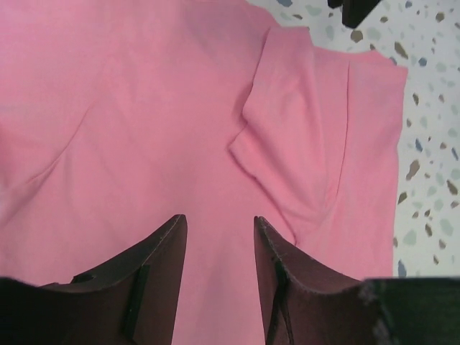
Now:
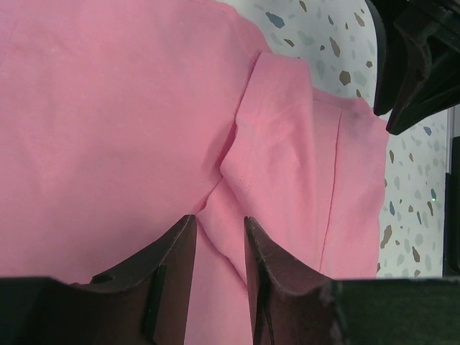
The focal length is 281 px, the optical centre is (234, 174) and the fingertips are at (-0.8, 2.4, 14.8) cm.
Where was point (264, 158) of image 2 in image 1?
[277, 104]
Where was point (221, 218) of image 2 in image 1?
[247, 149]
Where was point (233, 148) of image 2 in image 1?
[250, 99]
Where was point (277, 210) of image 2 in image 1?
[290, 140]
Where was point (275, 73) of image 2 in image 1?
[283, 42]
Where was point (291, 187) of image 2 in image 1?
[300, 123]
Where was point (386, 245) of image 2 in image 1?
[413, 177]
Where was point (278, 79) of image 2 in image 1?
[285, 46]
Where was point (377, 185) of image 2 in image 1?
[395, 122]
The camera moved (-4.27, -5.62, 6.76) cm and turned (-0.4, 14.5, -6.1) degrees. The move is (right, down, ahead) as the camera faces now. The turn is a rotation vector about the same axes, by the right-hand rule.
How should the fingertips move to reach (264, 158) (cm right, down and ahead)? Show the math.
In image 1: (277, 104)
Lens distortion: small
Without the rotation = (277, 104) rotated by (0.4, -14.5, 6.1) degrees = (213, 104)
Disparity in y = 104 - 158 = -54 px
Pixels from centre = 104 - 174 = -70 px
Depth = (focal length * move down - pixels from centre * move ahead) / disparity = (281 * (-5.62) - (-70) * 6.76) / (-54) = (-1579.22 - (-473.2)) / (-54) = -1106.02 / (-54) = 20.5 cm
Right of the camera = (x - centre x) * depth / focal length = (264 - 234) * 20.5 / 281 = 2.2 cm
Down from the camera = (y - centre y) * depth / focal length = (158 - 174) * 20.5 / 281 = -1.2 cm
From the fingertips = (right, down, depth) - fingertips = (2.2, -1.2, 20.5) - (-0.8, 2.4, 14.8) = (3.0, -3.6, 5.7) cm
Would closing now pinch that exact spot? no
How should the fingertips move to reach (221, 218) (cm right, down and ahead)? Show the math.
In image 1: (247, 149)
Lens distortion: small
Without the rotation = (247, 149) rotated by (0.4, -14.5, 6.1) degrees = (178, 144)
Disparity in y = 144 - 218 = -74 px
Pixels from centre = 144 - 174 = -30 px
Depth = (focal length * move down - pixels from centre * move ahead) / disparity = (281 * (-5.62) - (-30) * 6.76) / (-74) = (-1579.22 - (-202.8)) / (-74) = -1376.42 / (-74) = 18.6 cm
Right of the camera = (x - centre x) * depth / focal length = (221 - 234) * 18.6 / 281 = -0.9 cm
Down from the camera = (y - centre y) * depth / focal length = (218 - 174) * 18.6 / 281 = 2.9 cm
From the fingertips = (right, down, depth) - fingertips = (-0.9, 2.9, 18.6) - (-0.8, 2.4, 14.8) = (-0.1, 0.5, 3.8) cm
Would closing now pinch that exact spot? no
